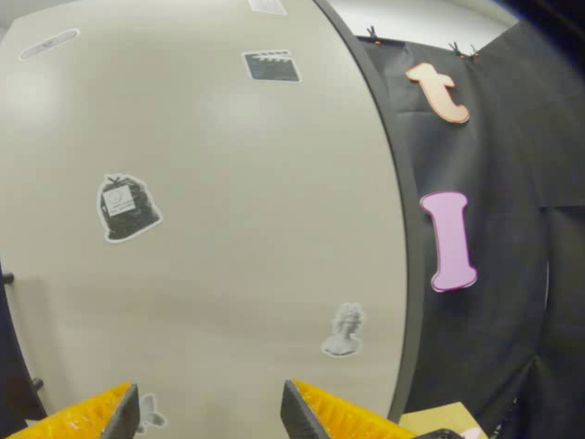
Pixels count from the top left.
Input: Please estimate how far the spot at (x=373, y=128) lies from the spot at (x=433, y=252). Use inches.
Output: about 24.6 inches
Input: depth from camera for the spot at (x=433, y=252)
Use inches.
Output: about 30.3 inches
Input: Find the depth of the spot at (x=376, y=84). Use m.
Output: about 0.279 metres
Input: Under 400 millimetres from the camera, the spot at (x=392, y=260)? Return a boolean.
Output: true
